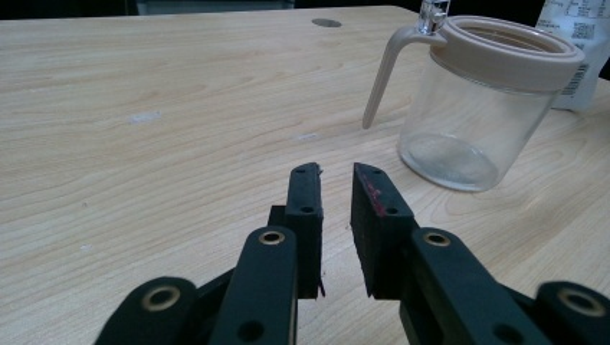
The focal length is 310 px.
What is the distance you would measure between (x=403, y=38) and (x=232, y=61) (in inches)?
8.61

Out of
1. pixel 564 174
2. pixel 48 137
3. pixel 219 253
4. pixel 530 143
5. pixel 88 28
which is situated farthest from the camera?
pixel 88 28

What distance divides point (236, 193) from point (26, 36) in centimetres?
33.5

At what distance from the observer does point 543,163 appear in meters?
0.25

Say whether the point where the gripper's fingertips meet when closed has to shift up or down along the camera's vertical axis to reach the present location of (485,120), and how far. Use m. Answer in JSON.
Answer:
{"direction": "up", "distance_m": 0.038}

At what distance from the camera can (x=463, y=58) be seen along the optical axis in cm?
16.9

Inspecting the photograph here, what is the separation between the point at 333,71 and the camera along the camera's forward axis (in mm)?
354

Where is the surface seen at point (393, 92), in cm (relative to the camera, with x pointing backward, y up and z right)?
(-32.6, 8.4, 9.2)

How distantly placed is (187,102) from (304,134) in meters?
0.10

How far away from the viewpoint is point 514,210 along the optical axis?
0.20 m

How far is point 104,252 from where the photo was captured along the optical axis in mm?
150

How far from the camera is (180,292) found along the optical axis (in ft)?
0.19

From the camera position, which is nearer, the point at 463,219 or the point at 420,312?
the point at 420,312

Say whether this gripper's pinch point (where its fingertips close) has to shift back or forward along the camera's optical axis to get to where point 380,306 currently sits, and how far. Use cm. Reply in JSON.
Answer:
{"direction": "forward", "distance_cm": 3.1}

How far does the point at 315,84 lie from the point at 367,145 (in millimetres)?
111

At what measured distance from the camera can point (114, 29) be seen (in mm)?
379

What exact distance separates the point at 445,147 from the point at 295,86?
0.16m

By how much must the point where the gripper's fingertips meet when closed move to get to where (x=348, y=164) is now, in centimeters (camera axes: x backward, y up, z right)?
(-11.0, 1.3, 2.1)

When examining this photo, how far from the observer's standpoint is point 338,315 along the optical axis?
139mm

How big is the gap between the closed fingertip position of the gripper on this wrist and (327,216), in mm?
73

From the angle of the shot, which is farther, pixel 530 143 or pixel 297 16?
pixel 297 16

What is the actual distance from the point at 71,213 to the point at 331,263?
141 millimetres

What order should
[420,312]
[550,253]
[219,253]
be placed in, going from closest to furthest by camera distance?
[420,312], [219,253], [550,253]

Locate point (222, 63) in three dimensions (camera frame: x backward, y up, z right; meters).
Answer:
(-0.334, 0.117, -0.089)

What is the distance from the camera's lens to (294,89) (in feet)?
1.01

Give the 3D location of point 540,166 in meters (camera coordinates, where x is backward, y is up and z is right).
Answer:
(-0.249, 0.006, 0.188)

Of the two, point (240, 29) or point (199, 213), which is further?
point (240, 29)
